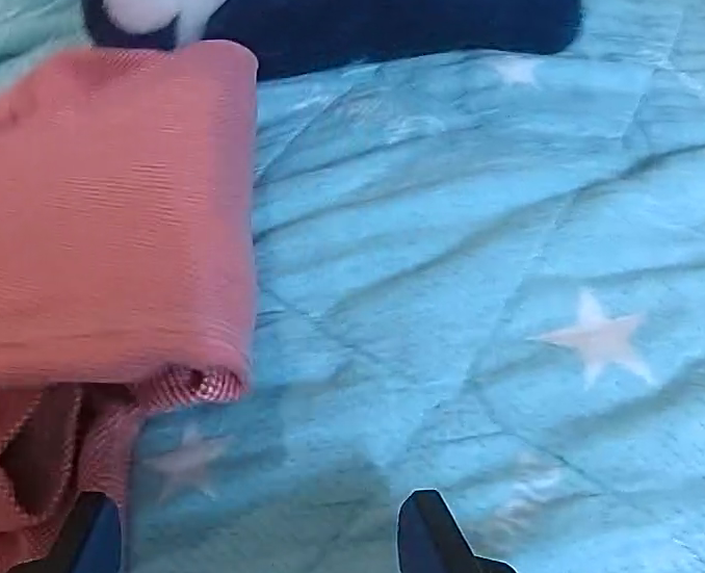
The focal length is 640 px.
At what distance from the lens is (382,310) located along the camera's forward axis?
0.536ft

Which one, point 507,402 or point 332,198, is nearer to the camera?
point 507,402

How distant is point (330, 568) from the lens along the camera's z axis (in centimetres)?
12.1

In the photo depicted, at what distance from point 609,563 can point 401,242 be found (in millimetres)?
99

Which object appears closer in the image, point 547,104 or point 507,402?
point 507,402

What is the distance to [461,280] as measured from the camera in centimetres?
16.6

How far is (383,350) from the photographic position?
15.5cm

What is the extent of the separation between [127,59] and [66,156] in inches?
2.63

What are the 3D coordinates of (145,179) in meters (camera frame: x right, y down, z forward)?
(-0.049, -0.026, 0.147)

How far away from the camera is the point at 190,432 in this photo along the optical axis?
0.143 metres

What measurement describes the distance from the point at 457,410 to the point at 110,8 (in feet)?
0.564

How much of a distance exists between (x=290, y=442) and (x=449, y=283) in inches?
2.33

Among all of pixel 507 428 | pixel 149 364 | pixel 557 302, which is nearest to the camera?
pixel 149 364

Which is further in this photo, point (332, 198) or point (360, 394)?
point (332, 198)

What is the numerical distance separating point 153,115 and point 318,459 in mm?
102

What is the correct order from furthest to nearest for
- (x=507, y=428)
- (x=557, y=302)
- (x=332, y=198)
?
(x=332, y=198)
(x=557, y=302)
(x=507, y=428)

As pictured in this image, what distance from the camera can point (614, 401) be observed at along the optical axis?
0.140 metres

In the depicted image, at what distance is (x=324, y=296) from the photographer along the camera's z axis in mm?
168

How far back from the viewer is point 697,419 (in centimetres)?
13.5

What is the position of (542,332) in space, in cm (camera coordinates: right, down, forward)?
(4.7, 1.1, 15.4)

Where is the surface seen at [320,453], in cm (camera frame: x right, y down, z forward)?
(-0.7, 3.7, 13.7)

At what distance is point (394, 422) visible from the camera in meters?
0.142

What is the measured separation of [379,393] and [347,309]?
2.7 centimetres
